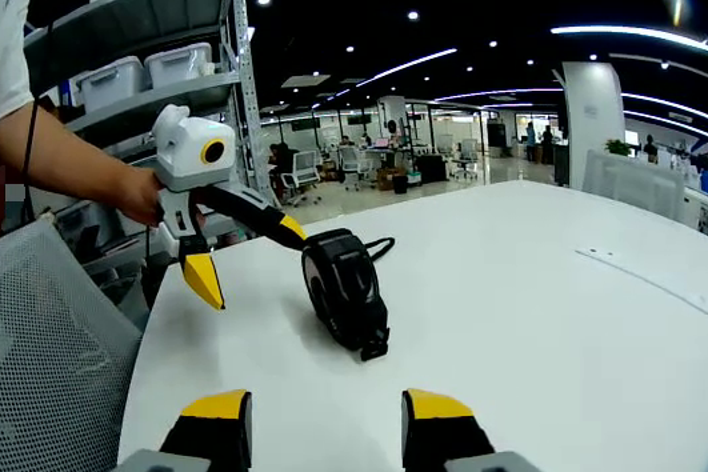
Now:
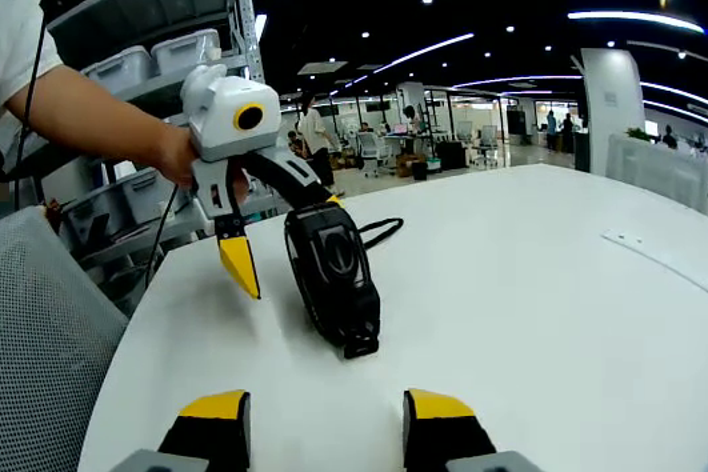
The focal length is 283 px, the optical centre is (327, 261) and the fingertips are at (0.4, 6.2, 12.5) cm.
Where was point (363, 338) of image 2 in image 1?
[377, 343]
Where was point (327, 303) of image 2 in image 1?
[345, 315]
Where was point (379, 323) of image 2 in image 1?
[388, 331]
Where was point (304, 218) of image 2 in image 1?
[325, 244]
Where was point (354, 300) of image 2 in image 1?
[366, 313]
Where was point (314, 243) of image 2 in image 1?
[335, 266]
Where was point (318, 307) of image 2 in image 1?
[336, 319]
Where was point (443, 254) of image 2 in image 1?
[433, 270]
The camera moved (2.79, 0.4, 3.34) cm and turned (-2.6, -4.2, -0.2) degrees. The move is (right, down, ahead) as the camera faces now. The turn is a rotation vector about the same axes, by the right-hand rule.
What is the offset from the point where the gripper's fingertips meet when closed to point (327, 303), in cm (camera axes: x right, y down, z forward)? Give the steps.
Same point in image 1: (345, 315)
Lens distortion: small
With the camera's turn undone = (345, 315) rotated by (2.6, 4.2, 0.2) degrees = (366, 302)
Parallax in x = 366 - 327 = 39 px
Pixels from centre = 366 - 327 = 39 px
Depth = (focal length * move right - pixels from centre * move ahead) / parallax = (283 * 2.79 - 39 * 3.34) / 39 = (789.57 - 130.26) / 39 = 659.31 / 39 = 16.9 cm
Right of the camera = (x - centre x) * depth / focal length = (327 - 327) * 16.9 / 283 = 0.0 cm
Down from the camera = (y - centre y) * depth / focal length = (303 - 261) * 16.9 / 283 = 2.5 cm
Offset = (right, down, depth) - fingertips = (0.0, 2.5, 16.9) - (0.4, 6.2, 12.5) = (-0.4, -3.7, 4.4) cm
Between the fingers? no
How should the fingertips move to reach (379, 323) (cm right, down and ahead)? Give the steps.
Same point in image 1: (388, 331)
Lens distortion: small
With the camera's turn undone = (388, 331) rotated by (2.6, 4.2, 0.2) degrees = (409, 319)
Parallax in x = 409 - 379 = 30 px
Pixels from centre = 409 - 327 = 82 px
Depth = (focal length * move right - pixels from centre * move ahead) / parallax = (283 * 2.79 - 82 * 3.34) / 30 = (789.57 - 273.88) / 30 = 515.69 / 30 = 17.2 cm
Right of the camera = (x - centre x) * depth / focal length = (379 - 327) * 17.2 / 283 = 3.2 cm
Down from the camera = (y - centre y) * depth / focal length = (323 - 261) * 17.2 / 283 = 3.8 cm
Offset = (right, down, depth) - fingertips = (3.2, 3.8, 17.2) - (0.4, 6.2, 12.5) = (2.8, -2.4, 4.7) cm
Between the fingers? no
